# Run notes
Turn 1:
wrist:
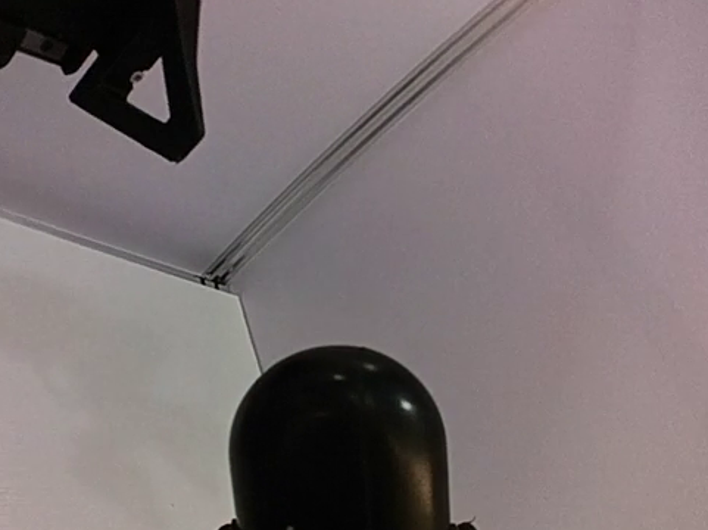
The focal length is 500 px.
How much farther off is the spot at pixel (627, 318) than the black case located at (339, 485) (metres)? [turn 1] 0.381 m
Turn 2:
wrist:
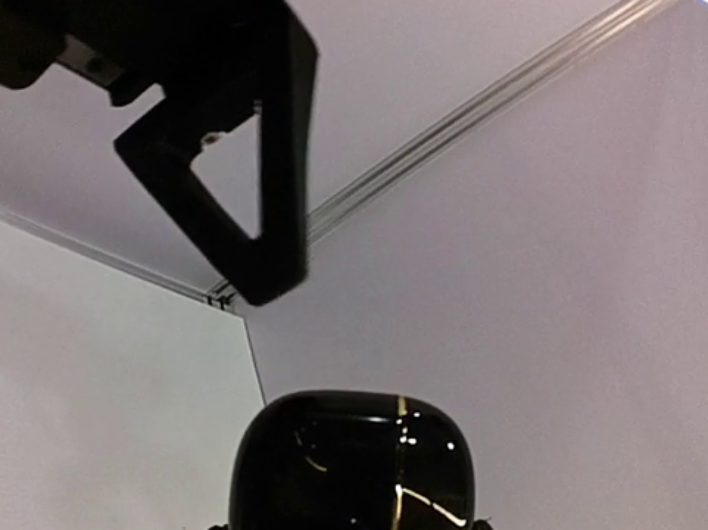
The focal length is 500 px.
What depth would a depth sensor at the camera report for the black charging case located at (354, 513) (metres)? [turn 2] 0.073 m
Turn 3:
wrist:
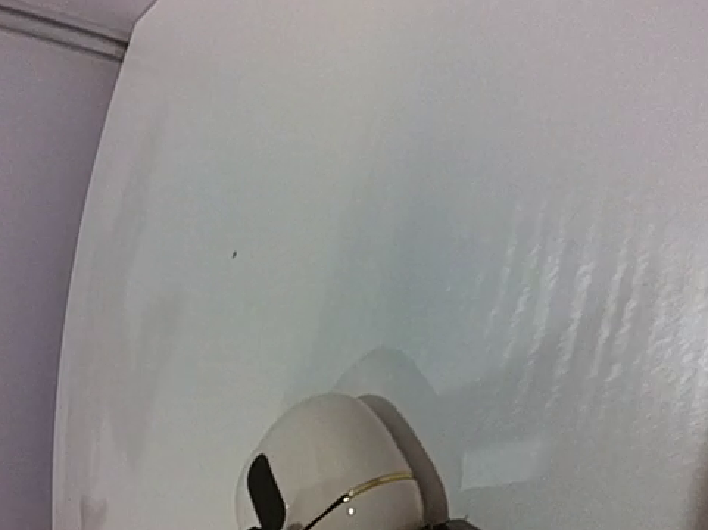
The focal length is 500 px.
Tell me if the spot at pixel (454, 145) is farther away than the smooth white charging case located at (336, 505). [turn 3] Yes
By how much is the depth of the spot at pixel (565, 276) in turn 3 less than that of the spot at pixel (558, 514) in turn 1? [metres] 0.351 m
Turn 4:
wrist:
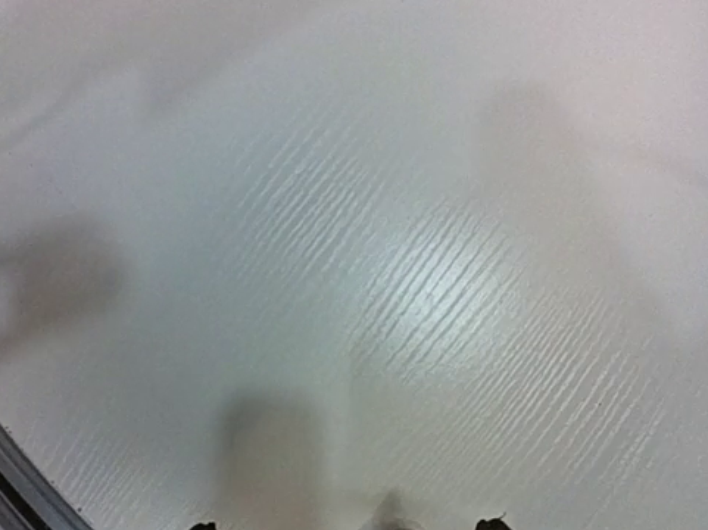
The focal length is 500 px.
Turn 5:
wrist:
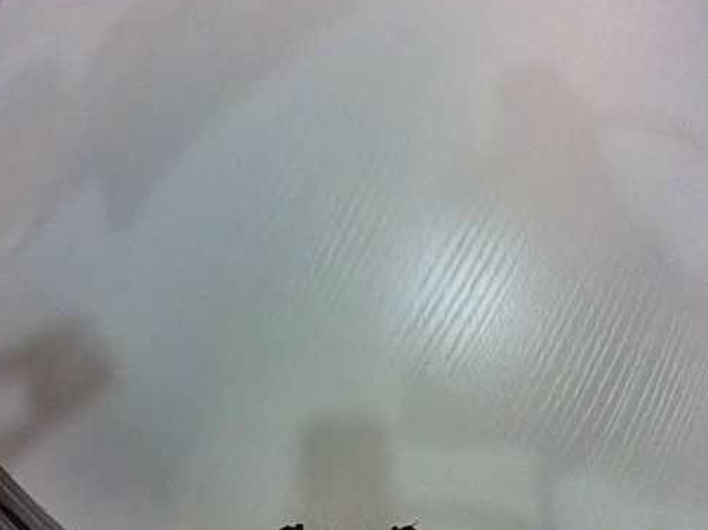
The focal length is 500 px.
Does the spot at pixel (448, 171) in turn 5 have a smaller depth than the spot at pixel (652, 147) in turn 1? Yes
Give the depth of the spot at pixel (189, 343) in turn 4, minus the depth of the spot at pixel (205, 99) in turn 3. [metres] -0.046 m
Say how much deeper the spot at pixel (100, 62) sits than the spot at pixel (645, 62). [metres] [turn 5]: 0.043 m
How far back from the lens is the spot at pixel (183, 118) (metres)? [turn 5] 0.258 m
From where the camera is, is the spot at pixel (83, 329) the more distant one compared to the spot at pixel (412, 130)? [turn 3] Yes
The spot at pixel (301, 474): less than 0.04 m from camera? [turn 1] No
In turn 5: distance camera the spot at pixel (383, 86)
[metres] 0.248 m
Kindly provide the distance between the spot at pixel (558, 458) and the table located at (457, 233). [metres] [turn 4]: 0.097 m
